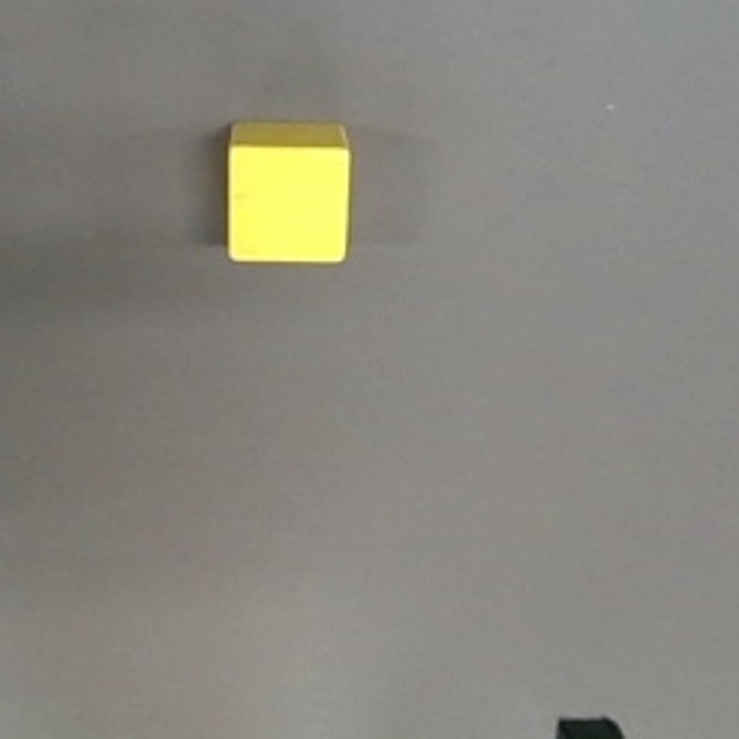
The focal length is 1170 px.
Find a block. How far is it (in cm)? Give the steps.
Location: (289, 190)
Opposite edges: (223, 192), (349, 192)
Apparent size = 349 − 223 = 126 px
True size ≈ 5.2 cm
Depth = focal length × true size / apparent size = 1170 × 5.2 / 126 = 48.3 cm
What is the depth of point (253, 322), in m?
0.550
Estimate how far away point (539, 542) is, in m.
0.596
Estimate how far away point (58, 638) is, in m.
0.620
